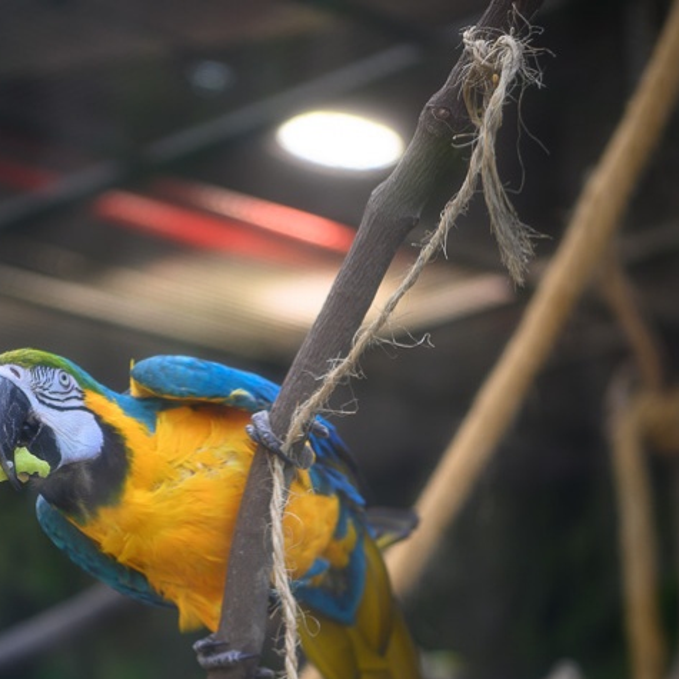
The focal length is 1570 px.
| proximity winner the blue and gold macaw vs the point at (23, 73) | The blue and gold macaw |
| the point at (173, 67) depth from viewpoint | 2.8 m |
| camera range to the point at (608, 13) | 2.2 m |
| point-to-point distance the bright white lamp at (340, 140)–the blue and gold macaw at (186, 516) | 1.2 m |
